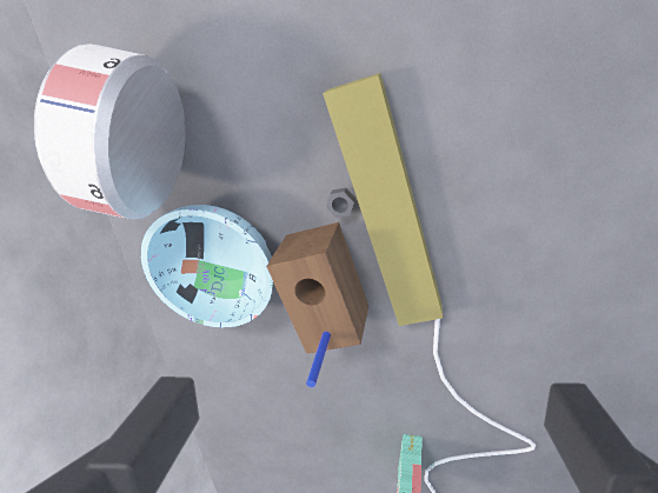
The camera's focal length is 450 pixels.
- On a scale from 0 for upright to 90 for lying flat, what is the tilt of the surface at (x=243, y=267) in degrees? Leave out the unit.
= 89
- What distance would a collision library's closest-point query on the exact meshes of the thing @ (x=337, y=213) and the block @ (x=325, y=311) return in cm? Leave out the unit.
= 0.6
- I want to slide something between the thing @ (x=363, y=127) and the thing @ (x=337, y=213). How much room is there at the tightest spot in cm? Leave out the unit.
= 0.4
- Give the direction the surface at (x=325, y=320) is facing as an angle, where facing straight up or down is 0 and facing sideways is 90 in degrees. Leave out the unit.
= 0
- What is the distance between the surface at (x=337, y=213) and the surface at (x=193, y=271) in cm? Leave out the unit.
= 11.9
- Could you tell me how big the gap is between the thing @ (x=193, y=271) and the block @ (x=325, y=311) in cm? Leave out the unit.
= 0.5
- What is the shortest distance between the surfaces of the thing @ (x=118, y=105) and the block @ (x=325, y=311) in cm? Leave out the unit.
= 7.0
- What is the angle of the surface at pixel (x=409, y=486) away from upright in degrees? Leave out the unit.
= 0
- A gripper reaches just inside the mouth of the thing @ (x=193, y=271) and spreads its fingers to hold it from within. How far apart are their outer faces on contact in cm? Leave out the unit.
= 8.0
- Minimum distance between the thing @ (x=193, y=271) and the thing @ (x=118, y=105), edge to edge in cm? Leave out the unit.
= 0.7
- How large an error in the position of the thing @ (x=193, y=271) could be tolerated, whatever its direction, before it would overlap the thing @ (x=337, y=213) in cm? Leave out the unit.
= 4.6
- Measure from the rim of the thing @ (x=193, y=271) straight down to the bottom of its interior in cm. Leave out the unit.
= 2.8
